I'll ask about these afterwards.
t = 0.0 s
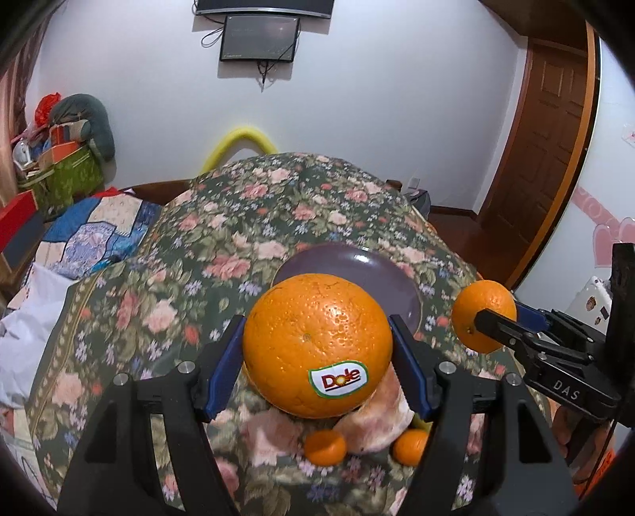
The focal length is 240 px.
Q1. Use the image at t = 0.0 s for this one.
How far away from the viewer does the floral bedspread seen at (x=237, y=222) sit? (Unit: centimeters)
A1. Close to 40.9 cm.

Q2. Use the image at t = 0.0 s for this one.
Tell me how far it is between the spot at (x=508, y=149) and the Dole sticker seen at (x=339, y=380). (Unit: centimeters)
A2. Straight line: 240.2 cm.

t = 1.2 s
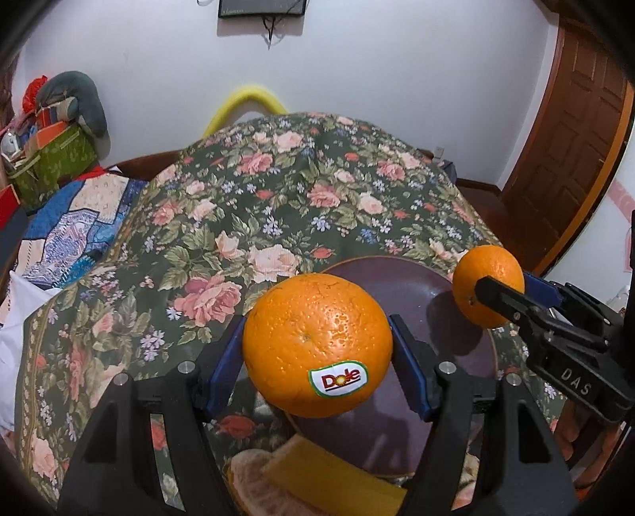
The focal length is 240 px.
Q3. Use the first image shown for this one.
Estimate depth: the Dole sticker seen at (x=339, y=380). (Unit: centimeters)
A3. Looks like 8.2 cm.

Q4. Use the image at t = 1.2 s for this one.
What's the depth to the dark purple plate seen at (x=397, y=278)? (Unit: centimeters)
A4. 22.5 cm or so.

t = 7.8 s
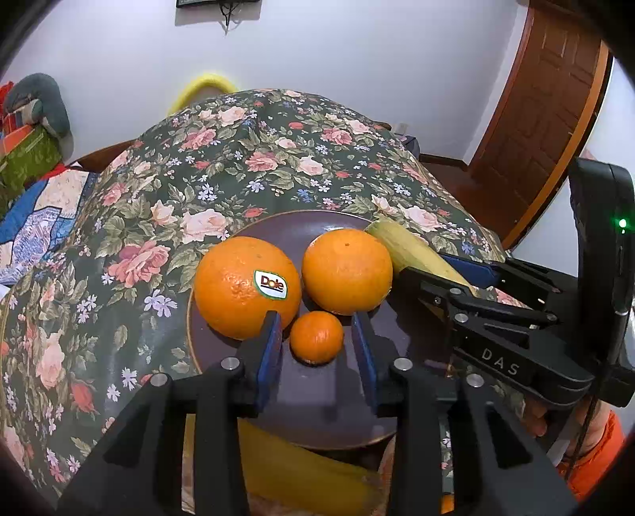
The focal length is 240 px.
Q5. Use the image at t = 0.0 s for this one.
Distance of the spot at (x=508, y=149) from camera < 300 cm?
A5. Yep.

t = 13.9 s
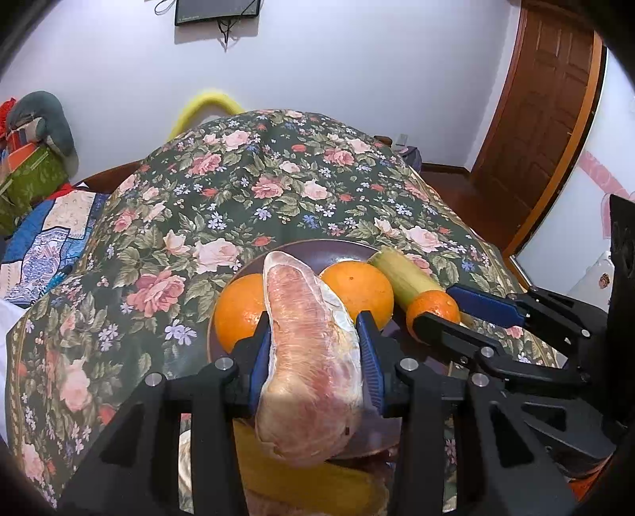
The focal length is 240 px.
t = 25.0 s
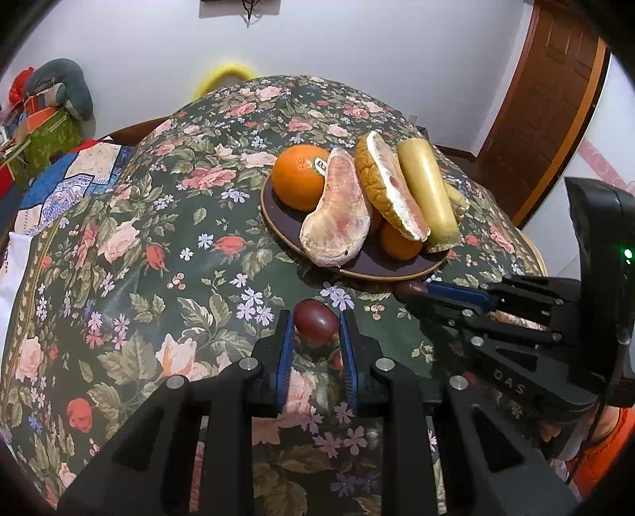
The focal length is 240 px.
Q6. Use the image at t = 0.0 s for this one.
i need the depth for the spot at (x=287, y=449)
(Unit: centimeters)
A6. Estimated at 15.3 cm.

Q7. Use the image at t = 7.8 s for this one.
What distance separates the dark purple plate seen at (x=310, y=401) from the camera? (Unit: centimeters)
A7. Close to 13.1 cm.

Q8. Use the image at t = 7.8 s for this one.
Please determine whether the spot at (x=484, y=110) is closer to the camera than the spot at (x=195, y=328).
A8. Nope.

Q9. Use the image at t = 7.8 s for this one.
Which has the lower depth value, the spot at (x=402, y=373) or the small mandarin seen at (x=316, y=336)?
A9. It's the spot at (x=402, y=373).

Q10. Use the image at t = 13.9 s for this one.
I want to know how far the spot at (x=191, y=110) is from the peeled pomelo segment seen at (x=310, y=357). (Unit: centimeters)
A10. ~132.7 cm

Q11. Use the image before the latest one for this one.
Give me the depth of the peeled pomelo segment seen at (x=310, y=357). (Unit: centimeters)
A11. I'd say 8.9 cm.

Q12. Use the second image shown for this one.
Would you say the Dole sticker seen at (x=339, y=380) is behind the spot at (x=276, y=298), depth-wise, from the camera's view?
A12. Nope.

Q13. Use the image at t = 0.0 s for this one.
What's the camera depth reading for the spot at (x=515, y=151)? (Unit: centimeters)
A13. It's about 143.7 cm away.

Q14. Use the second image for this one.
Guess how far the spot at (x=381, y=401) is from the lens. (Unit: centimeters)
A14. It's 15.6 cm away.

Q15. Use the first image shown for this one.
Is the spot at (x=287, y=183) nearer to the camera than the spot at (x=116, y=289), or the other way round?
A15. The spot at (x=116, y=289), by the look of it.

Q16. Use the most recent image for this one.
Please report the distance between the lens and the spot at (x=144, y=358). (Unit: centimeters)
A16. I'd estimate 11.0 cm.

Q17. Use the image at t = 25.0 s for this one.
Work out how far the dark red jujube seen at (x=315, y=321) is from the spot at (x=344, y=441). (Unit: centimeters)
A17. Looks like 7.1 cm.

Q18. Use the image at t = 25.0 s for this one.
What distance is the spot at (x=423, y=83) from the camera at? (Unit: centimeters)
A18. Roughly 127.3 cm from the viewpoint.

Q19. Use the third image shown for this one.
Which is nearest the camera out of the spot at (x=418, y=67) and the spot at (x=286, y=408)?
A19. The spot at (x=286, y=408) sits closer.

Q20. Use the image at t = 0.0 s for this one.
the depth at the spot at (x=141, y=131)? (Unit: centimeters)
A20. That's 102.1 cm.

